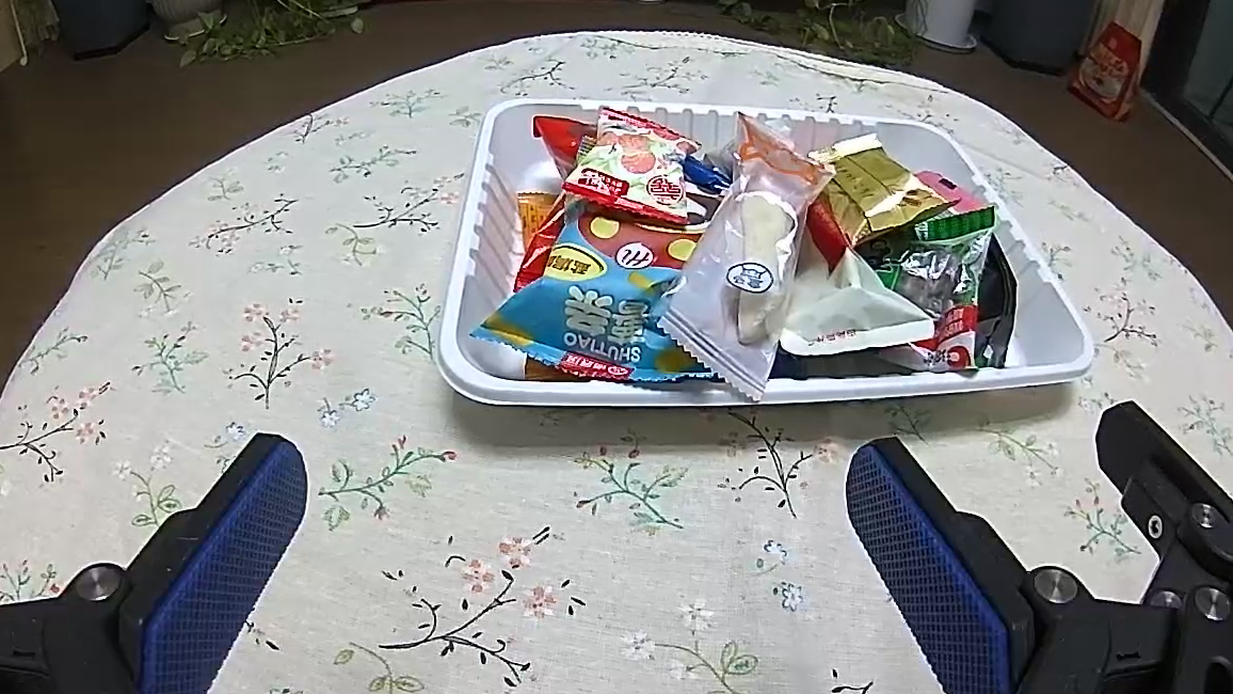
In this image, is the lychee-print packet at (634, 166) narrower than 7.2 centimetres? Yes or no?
Yes.
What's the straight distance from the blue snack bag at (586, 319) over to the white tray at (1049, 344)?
21.1 centimetres.
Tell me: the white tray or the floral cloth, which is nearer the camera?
The floral cloth.
